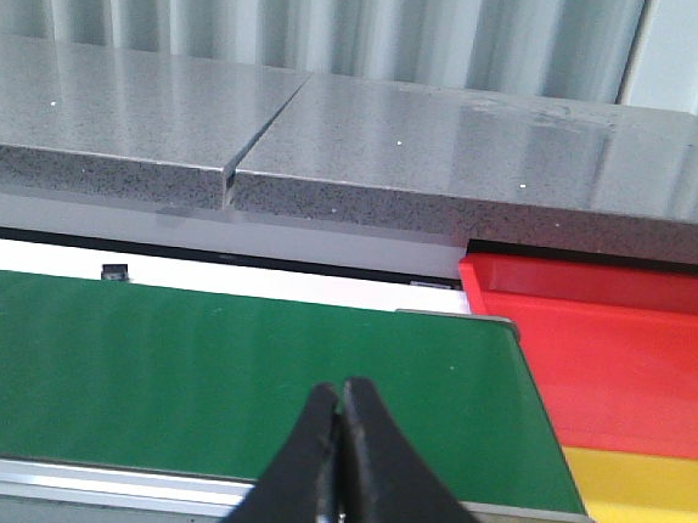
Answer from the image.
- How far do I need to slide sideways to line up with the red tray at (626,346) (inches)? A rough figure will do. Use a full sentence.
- The lateral shift required before the jaws line up with the red tray at (626,346) is 9 inches to the right.
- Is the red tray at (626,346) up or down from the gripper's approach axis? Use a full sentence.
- In the end effector's frame, pointing straight at the red tray at (626,346) requires the gripper to move down.
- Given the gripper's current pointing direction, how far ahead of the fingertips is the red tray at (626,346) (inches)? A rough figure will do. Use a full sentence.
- Along where the gripper points, the separation between its tips and the red tray at (626,346) is 14 inches.
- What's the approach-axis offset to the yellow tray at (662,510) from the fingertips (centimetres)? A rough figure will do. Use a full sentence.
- The yellow tray at (662,510) lies ahead of the gripper tips, along the gripper axis, by 17 centimetres.
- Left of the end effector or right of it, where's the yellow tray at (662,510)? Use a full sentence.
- With respect to the fingers, the yellow tray at (662,510) is located on the right.
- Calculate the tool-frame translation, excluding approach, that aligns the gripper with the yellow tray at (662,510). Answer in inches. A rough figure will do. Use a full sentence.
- To center the yellow tray at (662,510) on the tool axis, the gripper moves 7 inches to the right and 7 inches down.
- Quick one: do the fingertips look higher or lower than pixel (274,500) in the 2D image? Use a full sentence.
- The fingertips are higher in the 2D image.
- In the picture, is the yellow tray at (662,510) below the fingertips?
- Yes.
